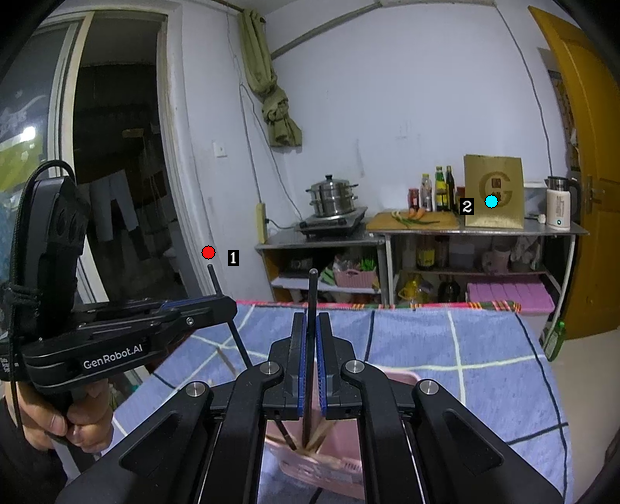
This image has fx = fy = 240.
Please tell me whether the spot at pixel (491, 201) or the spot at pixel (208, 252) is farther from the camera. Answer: Between the spot at pixel (491, 201) and the spot at pixel (208, 252), the more distant from the lens is the spot at pixel (208, 252).
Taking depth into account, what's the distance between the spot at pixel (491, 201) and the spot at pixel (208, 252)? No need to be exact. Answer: The spot at pixel (208, 252) lies at a distance from the spot at pixel (491, 201) of about 1.4m.
